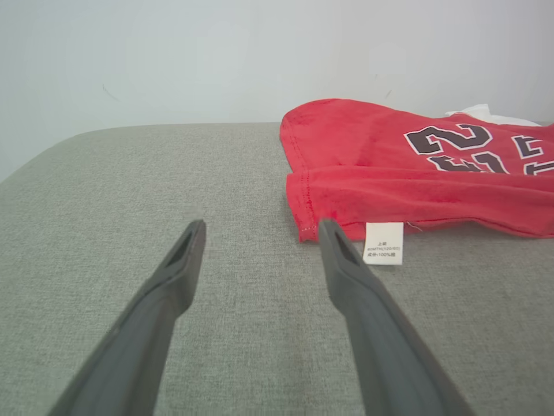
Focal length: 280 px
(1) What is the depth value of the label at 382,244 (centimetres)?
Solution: 20.4 cm
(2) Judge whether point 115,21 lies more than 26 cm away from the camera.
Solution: Yep
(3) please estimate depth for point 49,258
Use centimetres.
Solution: 20.2 cm
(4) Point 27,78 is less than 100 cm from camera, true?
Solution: Yep
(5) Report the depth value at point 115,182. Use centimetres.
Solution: 28.3 cm
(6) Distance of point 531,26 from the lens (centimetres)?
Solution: 53.8 cm
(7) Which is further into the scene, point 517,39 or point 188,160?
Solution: Point 517,39
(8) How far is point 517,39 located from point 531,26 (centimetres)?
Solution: 2.9 cm
